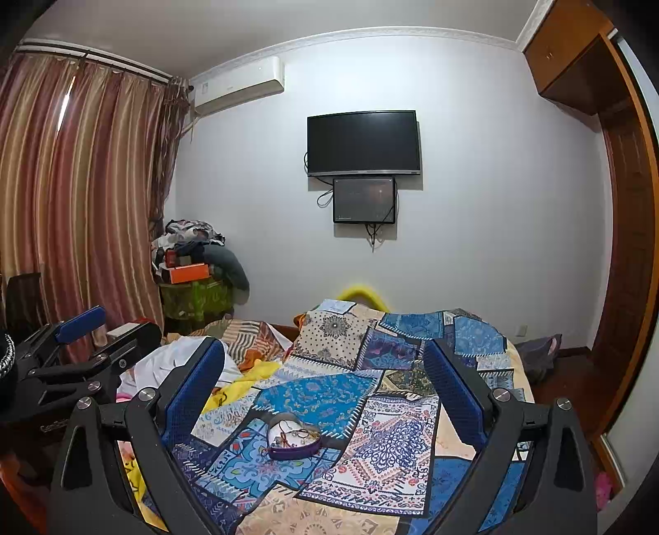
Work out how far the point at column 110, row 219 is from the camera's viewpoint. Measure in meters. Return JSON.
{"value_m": 1.37}

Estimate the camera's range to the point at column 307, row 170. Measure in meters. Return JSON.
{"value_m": 1.61}

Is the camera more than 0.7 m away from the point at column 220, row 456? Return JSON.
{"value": false}

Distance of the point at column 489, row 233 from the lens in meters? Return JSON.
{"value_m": 1.38}

